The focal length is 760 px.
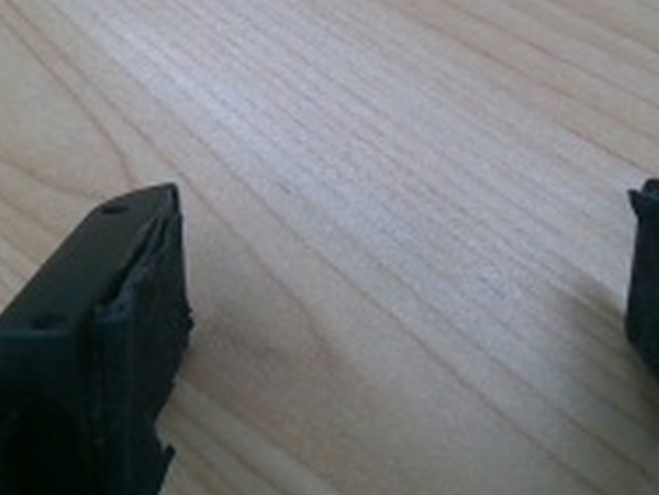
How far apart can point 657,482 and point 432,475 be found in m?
0.029

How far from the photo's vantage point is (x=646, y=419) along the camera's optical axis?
103 mm

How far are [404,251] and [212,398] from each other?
1.37 inches

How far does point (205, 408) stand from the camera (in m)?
0.104

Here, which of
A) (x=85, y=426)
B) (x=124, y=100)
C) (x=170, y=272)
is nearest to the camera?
(x=85, y=426)

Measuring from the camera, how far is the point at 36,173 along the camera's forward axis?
12.1cm

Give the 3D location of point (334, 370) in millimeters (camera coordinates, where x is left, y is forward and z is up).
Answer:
(-1, 107, -17)

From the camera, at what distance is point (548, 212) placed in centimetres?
11.7

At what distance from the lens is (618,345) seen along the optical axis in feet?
0.352

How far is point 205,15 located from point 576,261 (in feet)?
0.253

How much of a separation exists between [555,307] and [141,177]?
6.6 centimetres

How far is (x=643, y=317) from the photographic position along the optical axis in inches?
3.92

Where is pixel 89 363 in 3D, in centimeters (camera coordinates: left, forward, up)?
(2.0, 6.6, -1.0)

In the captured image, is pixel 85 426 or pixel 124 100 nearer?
pixel 85 426

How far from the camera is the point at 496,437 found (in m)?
0.102

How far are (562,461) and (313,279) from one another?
0.136 feet

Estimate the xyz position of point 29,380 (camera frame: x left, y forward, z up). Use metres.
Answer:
(0.025, 0.064, -0.011)

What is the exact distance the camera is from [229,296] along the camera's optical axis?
112mm

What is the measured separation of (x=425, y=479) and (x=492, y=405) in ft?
0.044

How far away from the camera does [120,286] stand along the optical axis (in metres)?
0.072

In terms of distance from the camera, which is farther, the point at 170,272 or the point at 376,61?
the point at 376,61

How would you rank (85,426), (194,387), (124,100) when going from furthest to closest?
(124,100) → (194,387) → (85,426)

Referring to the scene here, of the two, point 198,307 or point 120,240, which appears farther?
point 198,307
